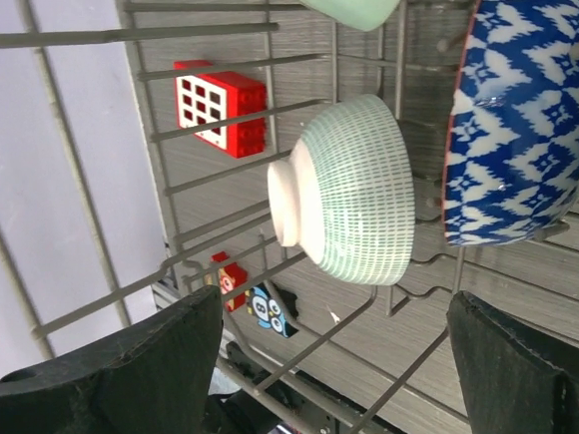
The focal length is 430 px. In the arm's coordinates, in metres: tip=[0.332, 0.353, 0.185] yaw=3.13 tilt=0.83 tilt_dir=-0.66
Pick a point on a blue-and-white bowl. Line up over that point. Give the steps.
Blue-and-white bowl: pixel (526, 134)
Going straight down, the gripper lands at: (518, 191)
Error right in the image ≈ 0.040 m
Error up in the image ≈ 0.053 m
Image right, in the arm's axes = (cos(yaw), sin(yaw)) = (cos(3.13), sin(3.13)) = (-1.000, 0.012)
Image up, in the arm's axes = (-sin(yaw), cos(yaw)) = (-0.012, -1.000)
Move = error right × image right + error up × image up = 0.040 × (-1.000, 0.012) + 0.053 × (-0.012, -1.000) = (-0.041, -0.053) m
New position = tip + move = (0.332, 0.353) + (-0.041, -0.053) = (0.291, 0.300) m
Distance to move = √((-0.041)² + (-0.053)²) = 0.067 m
Lined up to begin with (within 0.02 m)? 0.067 ≥ 0.02, so no
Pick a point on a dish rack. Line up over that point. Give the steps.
Dish rack: pixel (352, 62)
Going straight down, the gripper lands at: (518, 191)
Error right in the image ≈ -0.130 m
Error up in the image ≈ 0.072 m
Image right, in the arm's axes = (cos(yaw), sin(yaw)) = (cos(3.13), sin(3.13)) = (-1.000, 0.012)
Image up, in the arm's axes = (-sin(yaw), cos(yaw)) = (-0.012, -1.000)
Move = error right × image right + error up × image up = -0.130 × (-1.000, 0.012) + 0.072 × (-0.012, -1.000) = (0.129, -0.074) m
New position = tip + move = (0.332, 0.353) + (0.129, -0.074) = (0.461, 0.279) m
Distance to move = √(0.129² + (-0.074)²) = 0.149 m
Lined up to begin with (within 0.02 m)? 0.149 ≥ 0.02, so no
